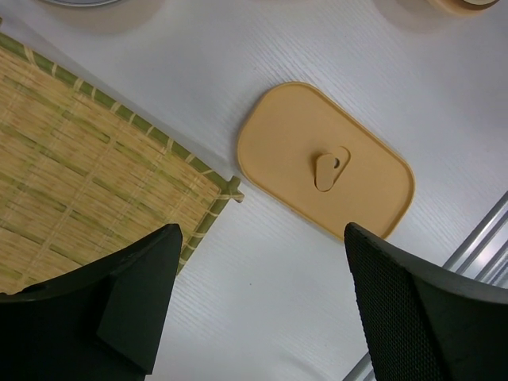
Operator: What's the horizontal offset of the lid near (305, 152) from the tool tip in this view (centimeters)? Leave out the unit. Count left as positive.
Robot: -4.2
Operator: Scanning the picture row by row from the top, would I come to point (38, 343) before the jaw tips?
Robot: no
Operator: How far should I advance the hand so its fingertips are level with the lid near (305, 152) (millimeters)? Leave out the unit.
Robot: 131
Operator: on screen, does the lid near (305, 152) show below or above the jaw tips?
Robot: above
